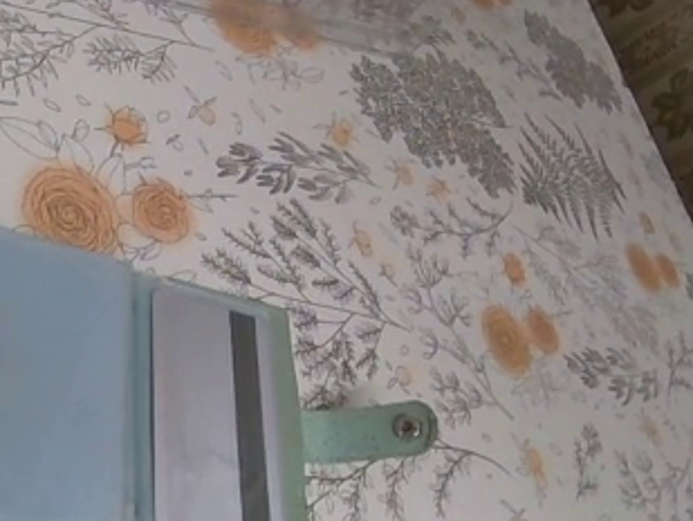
> By how much does the camera's distance to the spot at column 573, row 41 exceed its distance to the spot at column 631, row 308? Tell me briefly.
Close to 15.4 centimeters.
> Need the camera-distance difference: the spot at column 308, row 183 minus the spot at column 59, row 124. Tell me briefly.
Depth difference is 9.6 centimeters.
> Let me know the depth of the spot at column 43, row 241. Tell me briefly.
28.5 centimeters from the camera.
> Find which of the spot at column 541, row 57 and the spot at column 180, row 165 lies farther from the camera. Tell me briefly.
Looks like the spot at column 541, row 57.
> Straight-line distance, the spot at column 541, row 57 to the spot at column 180, row 165? Tell me briefly.
It comes to 41.7 centimeters.
> Between the spot at column 573, row 41 and the spot at column 43, row 241, how far is it? Tell me briefly.
Close to 59.2 centimeters.
